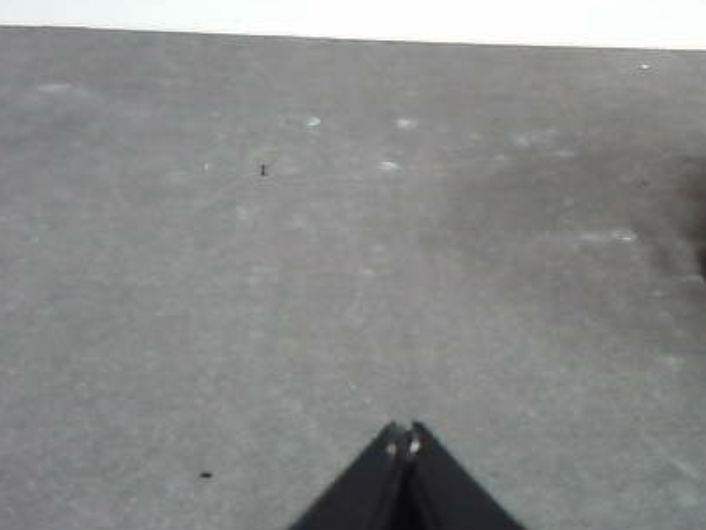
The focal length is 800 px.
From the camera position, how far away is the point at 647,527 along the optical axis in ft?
0.863

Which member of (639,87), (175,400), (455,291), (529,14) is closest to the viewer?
(175,400)

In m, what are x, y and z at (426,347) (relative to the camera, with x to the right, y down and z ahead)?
(0.032, 0.036, 0.345)

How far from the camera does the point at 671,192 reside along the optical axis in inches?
18.94

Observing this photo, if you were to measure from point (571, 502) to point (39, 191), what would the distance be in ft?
1.098

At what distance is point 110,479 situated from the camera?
0.915 feet

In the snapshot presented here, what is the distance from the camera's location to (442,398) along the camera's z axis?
0.317 meters

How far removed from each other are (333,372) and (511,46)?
0.492m

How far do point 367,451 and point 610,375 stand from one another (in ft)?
0.787

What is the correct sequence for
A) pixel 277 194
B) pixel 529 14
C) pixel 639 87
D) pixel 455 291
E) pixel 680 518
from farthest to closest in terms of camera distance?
pixel 529 14 > pixel 639 87 > pixel 277 194 > pixel 455 291 > pixel 680 518

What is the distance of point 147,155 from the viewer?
50.3 centimetres

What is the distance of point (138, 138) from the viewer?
1.728 ft

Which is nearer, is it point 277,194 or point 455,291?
point 455,291

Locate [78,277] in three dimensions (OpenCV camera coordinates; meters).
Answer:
(-0.128, 0.006, 0.385)

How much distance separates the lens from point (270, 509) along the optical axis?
26.8 cm

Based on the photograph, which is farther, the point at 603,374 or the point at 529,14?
the point at 529,14

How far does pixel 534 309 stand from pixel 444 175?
0.148m

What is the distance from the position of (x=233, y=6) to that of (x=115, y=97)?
18.8 centimetres

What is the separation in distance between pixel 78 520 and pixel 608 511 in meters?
0.177

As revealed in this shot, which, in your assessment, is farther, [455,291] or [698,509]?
[455,291]

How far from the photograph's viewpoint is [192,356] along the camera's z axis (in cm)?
33.7

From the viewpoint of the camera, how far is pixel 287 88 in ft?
2.021

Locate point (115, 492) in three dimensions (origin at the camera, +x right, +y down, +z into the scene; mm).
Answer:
(-80, 77, 274)
